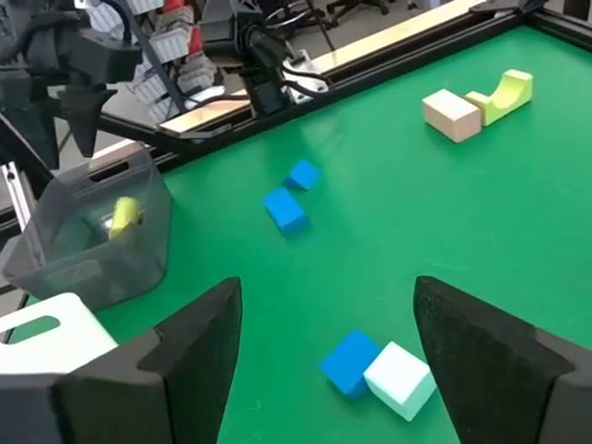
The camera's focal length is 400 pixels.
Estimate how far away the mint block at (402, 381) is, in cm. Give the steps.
Real size: about 4.0 cm
Opposite edges: (375, 359), (427, 401)
Size in pixels = sqrt((427 - 375)^2 + (401 - 359)^2) = 67 px
Depth = focal length * real size / size in pixels = 400 * 4.0 / 67 = 23.9 cm
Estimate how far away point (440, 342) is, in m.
0.09
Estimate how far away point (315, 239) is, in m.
0.39
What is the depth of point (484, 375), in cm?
7.4
